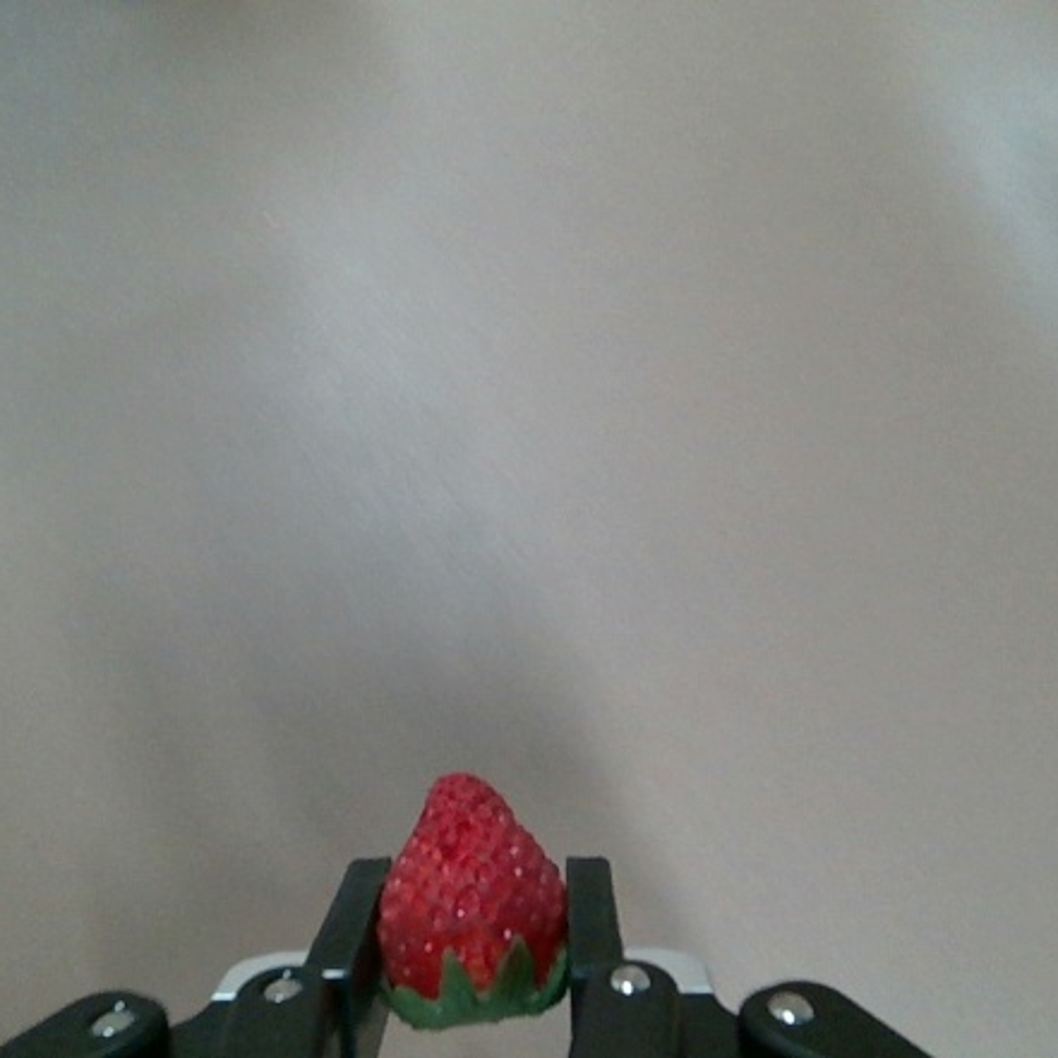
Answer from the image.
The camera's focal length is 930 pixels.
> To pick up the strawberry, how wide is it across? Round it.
Around 0.03m, I'd say.
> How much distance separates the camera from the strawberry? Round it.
The camera is 0.13m from the strawberry.
